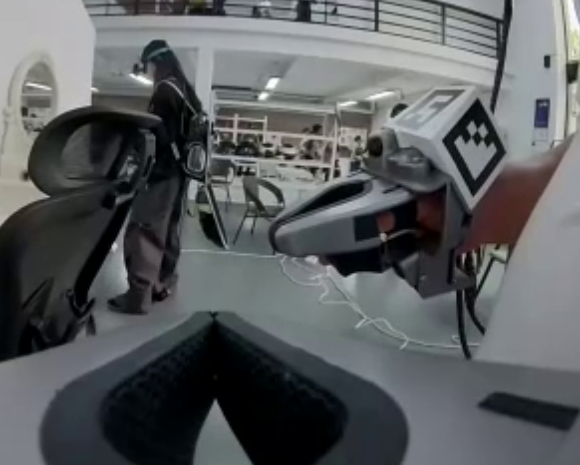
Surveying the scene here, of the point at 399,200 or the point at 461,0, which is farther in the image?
the point at 461,0

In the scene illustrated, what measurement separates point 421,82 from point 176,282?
575.9cm

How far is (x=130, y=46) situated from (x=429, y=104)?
492.5 centimetres

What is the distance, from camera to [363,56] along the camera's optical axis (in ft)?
13.87

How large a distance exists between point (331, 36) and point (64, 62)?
3.77m

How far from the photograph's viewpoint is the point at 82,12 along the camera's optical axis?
1708 mm

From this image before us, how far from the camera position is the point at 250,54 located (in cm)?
417.4

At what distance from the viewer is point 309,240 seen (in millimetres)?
217

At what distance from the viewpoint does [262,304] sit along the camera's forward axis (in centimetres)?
208.2

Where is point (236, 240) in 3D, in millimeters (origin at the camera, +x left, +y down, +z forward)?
(560, 94, 3174)

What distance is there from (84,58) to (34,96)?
848mm

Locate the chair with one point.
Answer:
(48,252)

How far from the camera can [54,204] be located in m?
0.35

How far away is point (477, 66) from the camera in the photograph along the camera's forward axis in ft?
15.03

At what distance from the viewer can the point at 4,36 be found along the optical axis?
959 millimetres

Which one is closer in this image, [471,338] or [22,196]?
[22,196]

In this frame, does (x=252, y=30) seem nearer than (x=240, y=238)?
No

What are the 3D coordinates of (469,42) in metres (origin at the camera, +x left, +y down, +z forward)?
(-3.488, -3.208, 4.642)
